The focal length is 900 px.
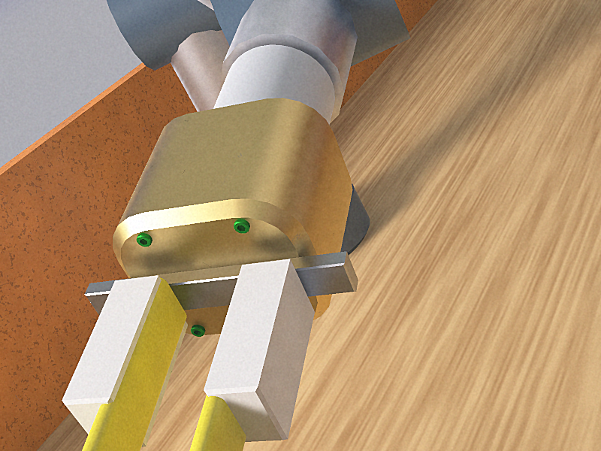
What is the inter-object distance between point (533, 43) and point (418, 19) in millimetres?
294

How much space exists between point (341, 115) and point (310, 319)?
25.08 inches

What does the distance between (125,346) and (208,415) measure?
4.2cm

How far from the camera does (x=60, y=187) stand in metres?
0.623

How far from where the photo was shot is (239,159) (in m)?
0.288

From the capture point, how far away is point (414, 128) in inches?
30.22

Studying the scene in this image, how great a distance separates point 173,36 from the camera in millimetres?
555

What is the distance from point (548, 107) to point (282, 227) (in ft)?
1.489

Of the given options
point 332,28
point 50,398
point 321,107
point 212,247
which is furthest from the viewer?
point 50,398

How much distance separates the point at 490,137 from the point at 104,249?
298 mm

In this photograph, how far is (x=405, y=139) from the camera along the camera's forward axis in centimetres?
75.6

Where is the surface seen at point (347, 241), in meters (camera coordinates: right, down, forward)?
(0.032, 0.011, 0.605)

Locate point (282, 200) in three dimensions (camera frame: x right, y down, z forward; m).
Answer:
(-0.005, -0.008, 0.274)

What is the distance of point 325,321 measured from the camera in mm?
546

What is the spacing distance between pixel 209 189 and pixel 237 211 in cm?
1.4

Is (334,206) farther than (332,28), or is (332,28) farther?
(332,28)

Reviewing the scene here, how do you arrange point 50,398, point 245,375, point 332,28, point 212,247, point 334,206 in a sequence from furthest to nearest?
point 50,398, point 332,28, point 334,206, point 212,247, point 245,375

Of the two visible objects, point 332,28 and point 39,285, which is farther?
point 39,285

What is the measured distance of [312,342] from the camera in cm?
53.1

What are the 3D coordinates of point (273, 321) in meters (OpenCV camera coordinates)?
(-0.007, 0.027, 0.252)

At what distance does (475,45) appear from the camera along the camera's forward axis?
0.894 metres

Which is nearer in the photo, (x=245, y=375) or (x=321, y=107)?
(x=245, y=375)

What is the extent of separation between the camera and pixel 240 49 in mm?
363
